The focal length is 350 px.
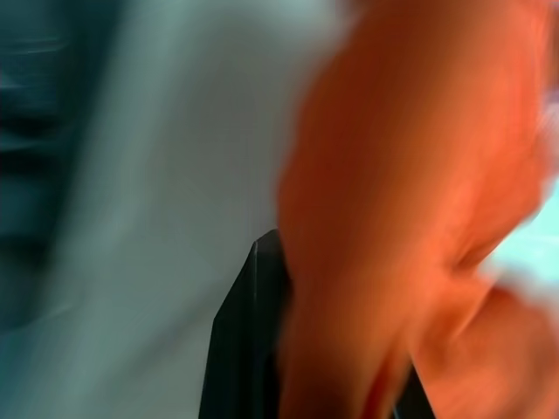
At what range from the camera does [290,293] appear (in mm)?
69

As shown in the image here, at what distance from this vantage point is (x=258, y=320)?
6.4cm

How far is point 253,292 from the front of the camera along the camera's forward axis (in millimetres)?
67
